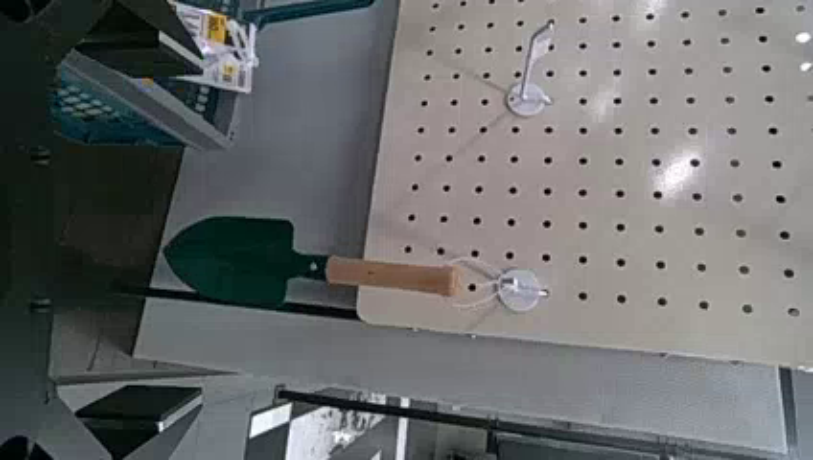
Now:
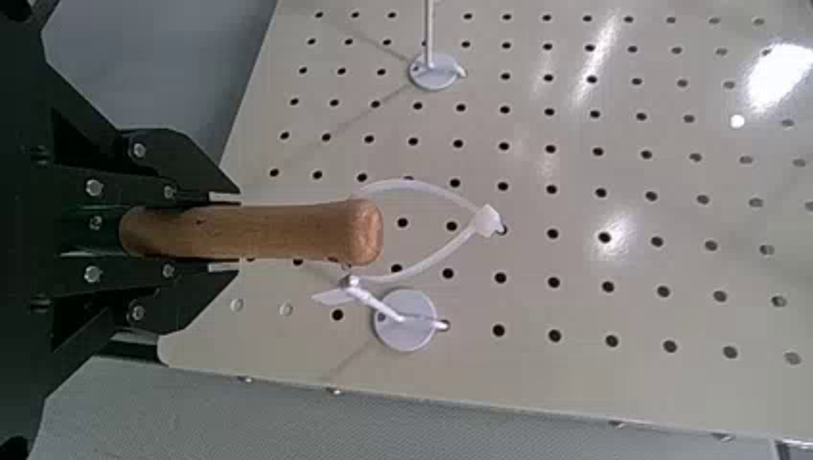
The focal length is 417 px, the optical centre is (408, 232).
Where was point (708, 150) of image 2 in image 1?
[745, 157]
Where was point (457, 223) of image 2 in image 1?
[551, 221]
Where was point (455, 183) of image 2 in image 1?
[547, 191]
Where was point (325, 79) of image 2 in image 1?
[442, 110]
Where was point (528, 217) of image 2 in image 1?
[602, 215]
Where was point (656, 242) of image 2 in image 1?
[699, 232]
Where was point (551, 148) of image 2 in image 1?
[619, 161]
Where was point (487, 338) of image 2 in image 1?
[575, 301]
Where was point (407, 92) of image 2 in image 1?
[506, 119]
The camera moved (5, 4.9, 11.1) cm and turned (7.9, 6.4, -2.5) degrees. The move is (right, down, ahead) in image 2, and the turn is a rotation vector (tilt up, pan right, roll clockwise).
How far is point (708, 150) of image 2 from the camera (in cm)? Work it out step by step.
In image 1: (745, 157)
Lens distortion: small
Without the rotation = (745, 157) rotated by (-7.9, -6.4, 2.5) degrees = (672, 231)
Shift in y = 231 - 150 = 81 px
Pixels from centre = 231 - 232 = -1 px
Depth = (focal length × move down - pixels from centre × move ahead) / shift = (417 × 4.9 - (-1) × 11.1) / 81 = (2043.3 - (-11.1)) / 81 = 2054.4 / 81 = 25.4 cm
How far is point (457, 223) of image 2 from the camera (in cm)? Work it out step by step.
In image 1: (551, 221)
Lens distortion: small
Without the rotation = (551, 221) rotated by (-7.9, -6.4, 2.5) degrees = (500, 283)
Shift in y = 283 - 223 = 60 px
Pixels from centre = 283 - 232 = 51 px
Depth = (focal length × move down - pixels from centre × move ahead) / shift = (417 × 4.9 - 51 × 11.1) / 60 = (2043.3 - 566.1) / 60 = 1477.2 / 60 = 24.6 cm
